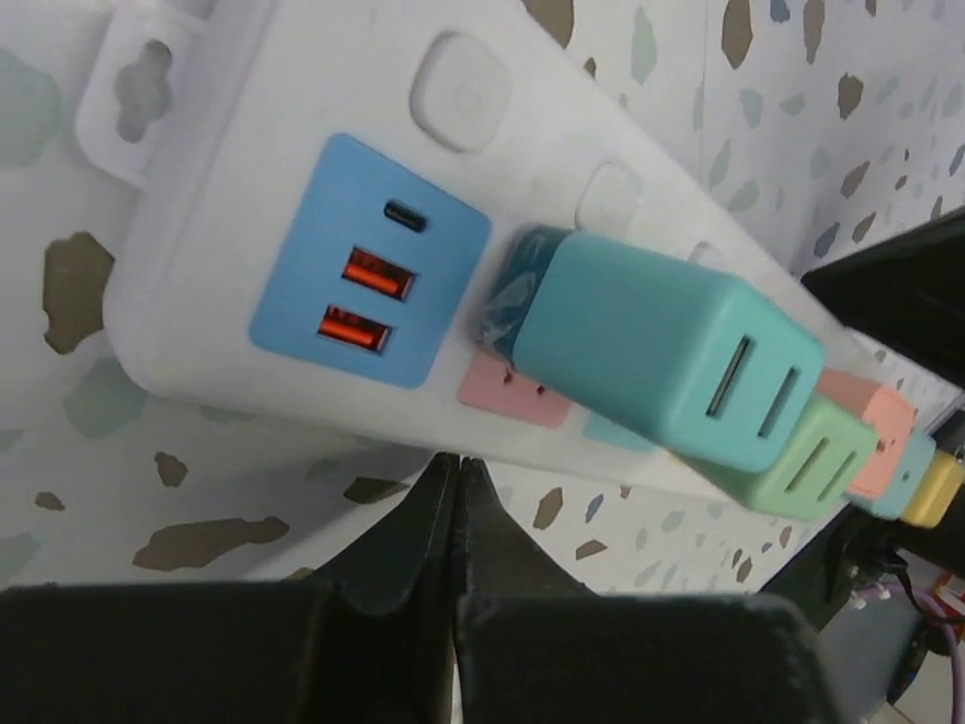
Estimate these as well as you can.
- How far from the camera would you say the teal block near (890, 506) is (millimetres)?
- The depth is 182 millimetres.
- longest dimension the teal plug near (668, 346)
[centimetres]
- 5.7 centimetres or so.
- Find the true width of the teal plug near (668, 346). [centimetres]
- The teal plug near (668, 346): about 2.5 centimetres.
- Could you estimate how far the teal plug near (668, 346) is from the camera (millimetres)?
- It's 81 millimetres away.
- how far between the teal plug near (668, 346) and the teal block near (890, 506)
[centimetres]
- Just about 15.0 centimetres.
